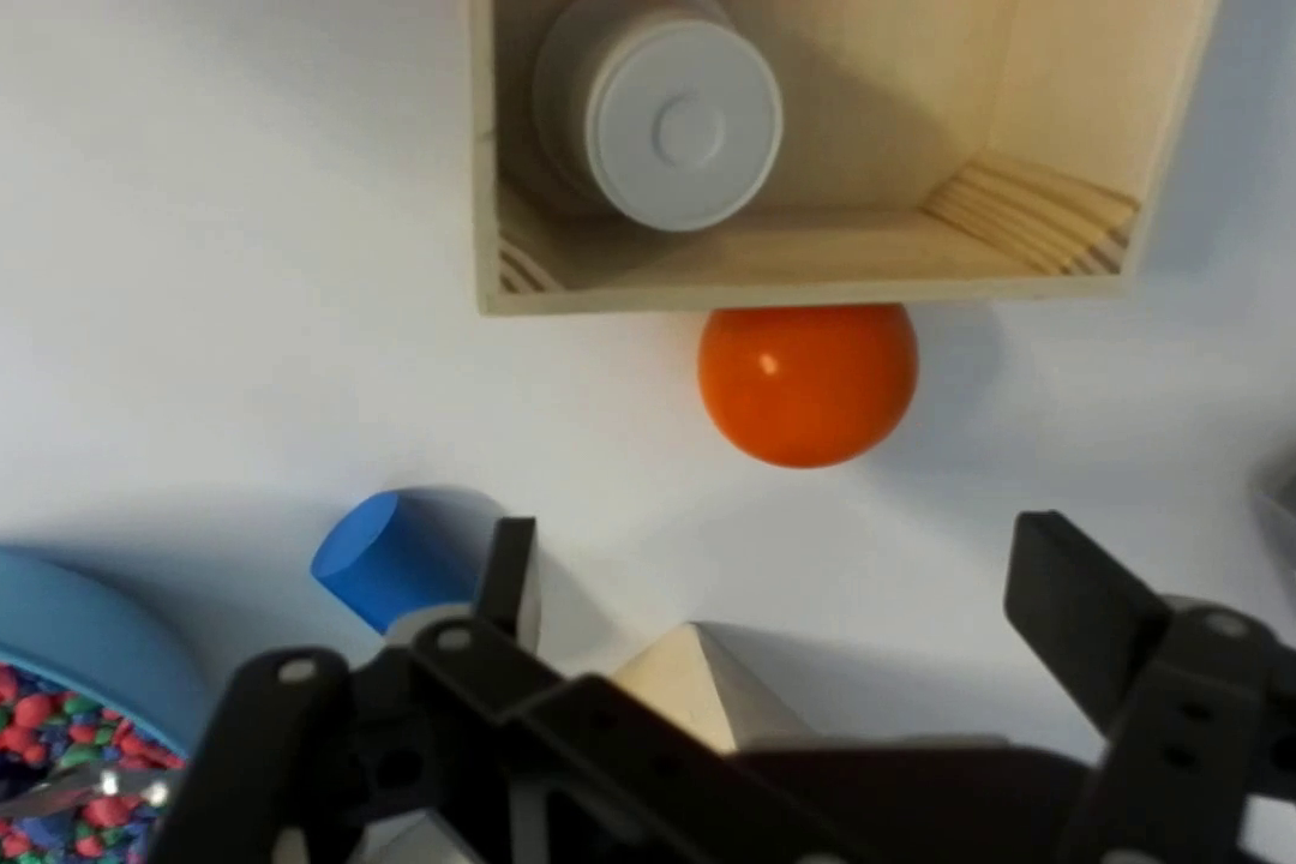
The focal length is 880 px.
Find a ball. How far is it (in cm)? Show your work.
Position in the image: (805, 390)
Opposite edges: (700, 391), (916, 383)
Size in pixels = √((916 - 700)² + (391 - 383)²) = 216 px
True size ≈ 4.9 cm
Distance = focal length · true size / size in pixels = 880 · 4.9 / 216 = 20.0 cm
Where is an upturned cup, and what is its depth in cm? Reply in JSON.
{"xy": [688, 126], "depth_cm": 15.3}
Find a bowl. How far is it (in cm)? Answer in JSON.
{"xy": [70, 613], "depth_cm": 20.8}
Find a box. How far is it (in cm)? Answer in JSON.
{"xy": [862, 247], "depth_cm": 18.5}
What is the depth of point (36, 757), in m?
0.22
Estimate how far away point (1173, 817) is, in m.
0.07
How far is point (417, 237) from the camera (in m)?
0.21
